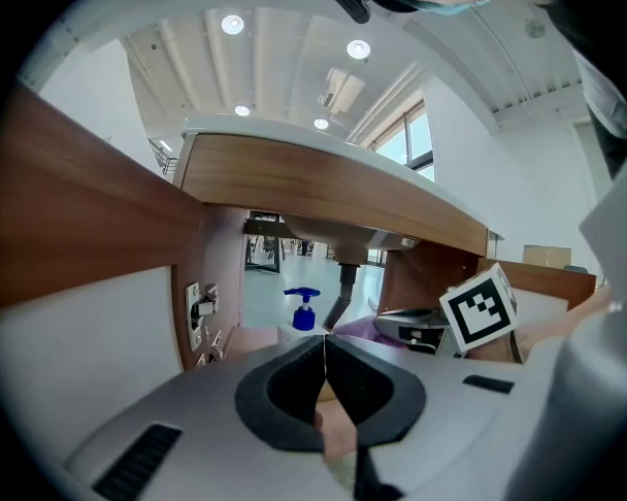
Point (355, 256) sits 34.0 centimetres from the camera.
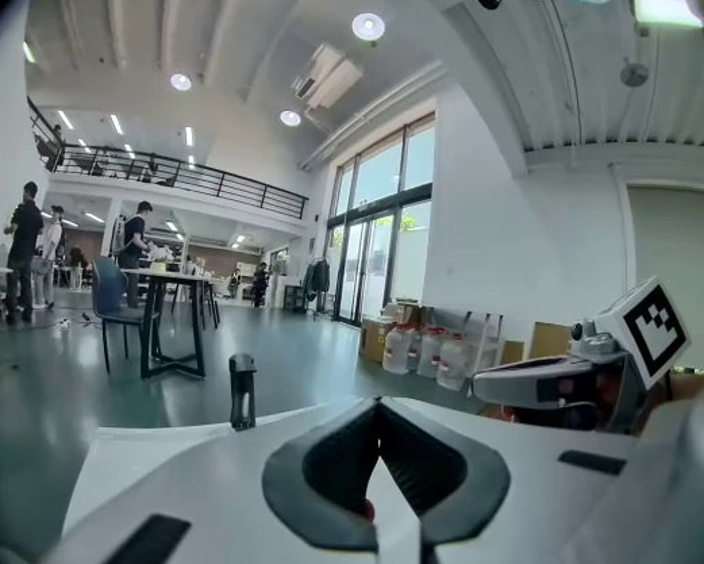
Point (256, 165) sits 540.9 centimetres from the camera.
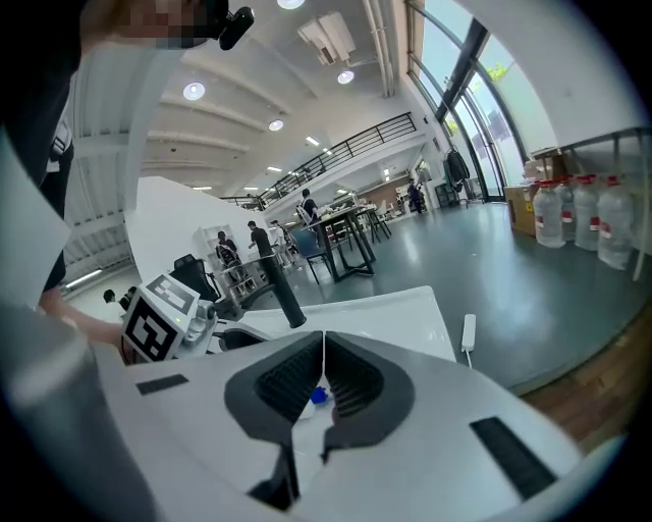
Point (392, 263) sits 174.4 centimetres from the camera.
